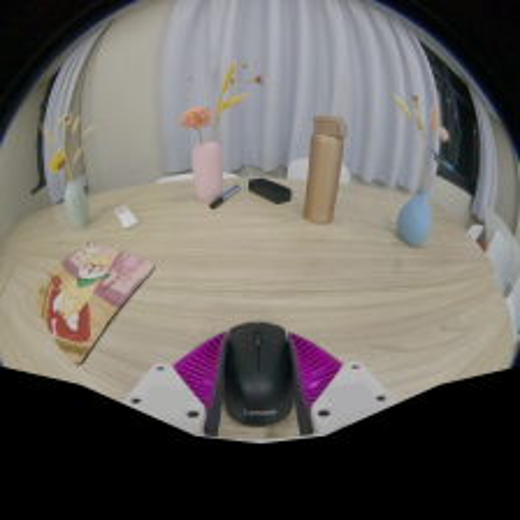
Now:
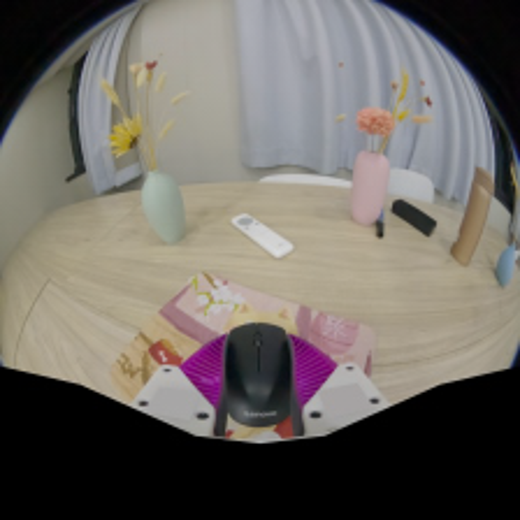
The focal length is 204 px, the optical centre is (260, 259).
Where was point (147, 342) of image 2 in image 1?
[52, 277]
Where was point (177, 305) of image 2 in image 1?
[69, 258]
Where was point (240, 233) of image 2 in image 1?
[115, 217]
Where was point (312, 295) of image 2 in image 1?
[131, 247]
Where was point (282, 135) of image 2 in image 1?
[192, 143]
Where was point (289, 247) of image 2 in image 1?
[135, 221]
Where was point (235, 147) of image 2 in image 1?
[156, 157]
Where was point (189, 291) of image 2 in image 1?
[77, 251]
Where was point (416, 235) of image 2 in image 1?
[263, 204]
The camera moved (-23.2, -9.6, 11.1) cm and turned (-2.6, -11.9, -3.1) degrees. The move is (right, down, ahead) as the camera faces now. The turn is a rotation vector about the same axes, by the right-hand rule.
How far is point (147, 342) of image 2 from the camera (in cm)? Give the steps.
Match in image 1: (52, 277)
Lens distortion: too large to triangulate
Depth ≈ 20.0 cm
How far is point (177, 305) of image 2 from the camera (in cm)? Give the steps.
Match in image 1: (69, 258)
Lens distortion: too large to triangulate
Depth ≈ 24.6 cm
